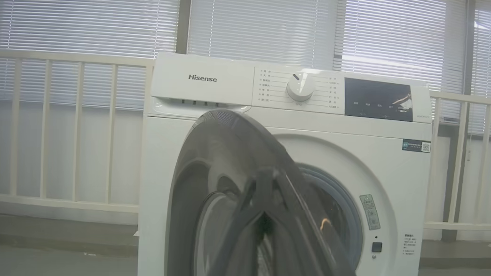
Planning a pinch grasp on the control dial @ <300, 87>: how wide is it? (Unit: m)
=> Just about 0.055 metres.
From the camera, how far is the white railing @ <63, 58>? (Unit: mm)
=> Somewhere near 1105 millimetres.
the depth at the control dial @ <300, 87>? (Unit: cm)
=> 44.9 centimetres, roughly.
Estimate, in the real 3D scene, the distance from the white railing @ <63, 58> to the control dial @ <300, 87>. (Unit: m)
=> Roughly 1.288 metres in a straight line.
